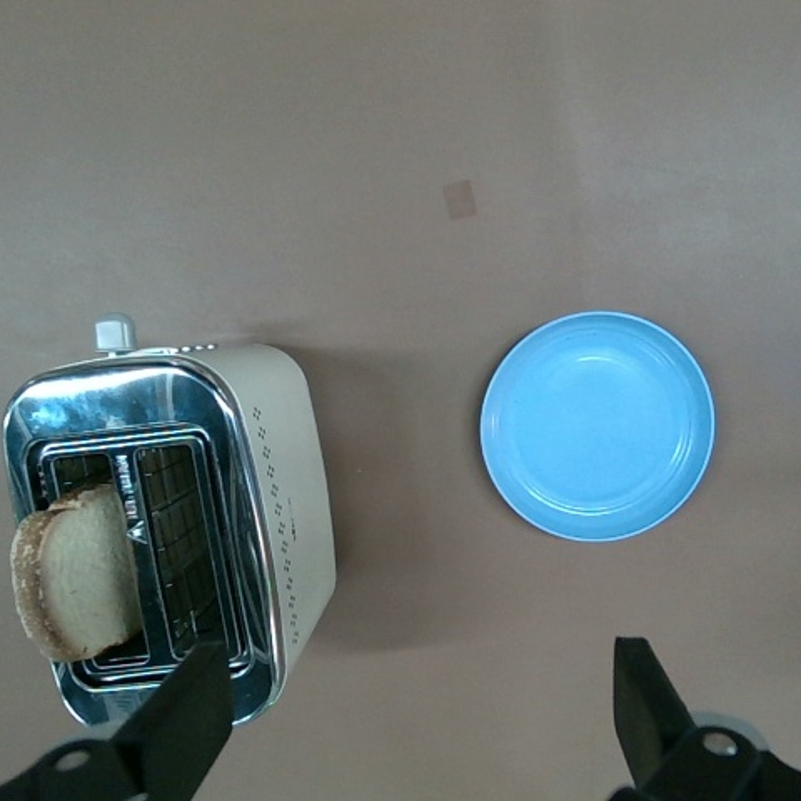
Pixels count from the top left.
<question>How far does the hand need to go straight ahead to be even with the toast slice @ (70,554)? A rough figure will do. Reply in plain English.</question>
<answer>The approach-axis offset between the TCP and the toast slice @ (70,554) is 8 in.</answer>
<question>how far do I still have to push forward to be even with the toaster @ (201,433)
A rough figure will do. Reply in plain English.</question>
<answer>The axial distance from the jaws to the toaster @ (201,433) is 9 in.</answer>
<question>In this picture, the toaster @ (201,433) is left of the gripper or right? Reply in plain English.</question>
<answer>Relative to the gripper, the toaster @ (201,433) is on the left.</answer>
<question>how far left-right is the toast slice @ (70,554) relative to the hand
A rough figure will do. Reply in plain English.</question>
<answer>To be in line with the toast slice @ (70,554), the fingertips should slide 9 in to the left.</answer>
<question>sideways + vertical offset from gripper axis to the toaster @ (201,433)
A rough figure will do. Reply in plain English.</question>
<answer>The in-plane displacement from the gripper axis to the toaster @ (201,433) amounts to 6 in to the left and 1 in up.</answer>
